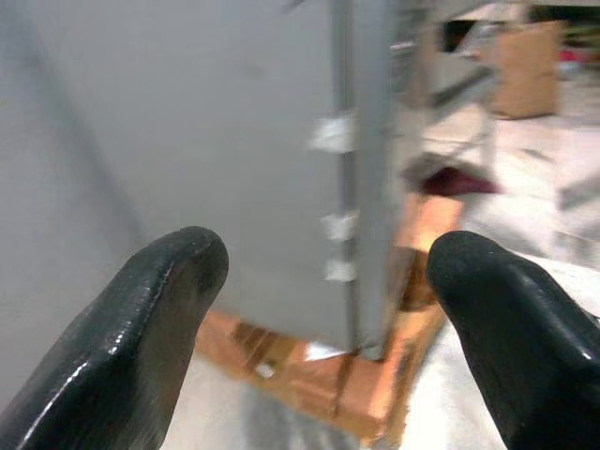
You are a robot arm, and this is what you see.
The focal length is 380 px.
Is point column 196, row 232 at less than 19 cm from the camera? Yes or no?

Yes

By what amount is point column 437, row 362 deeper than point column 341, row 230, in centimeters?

Approx. 41.0 cm

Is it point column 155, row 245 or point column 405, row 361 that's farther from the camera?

Point column 405, row 361

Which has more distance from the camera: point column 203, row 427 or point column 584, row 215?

Point column 584, row 215

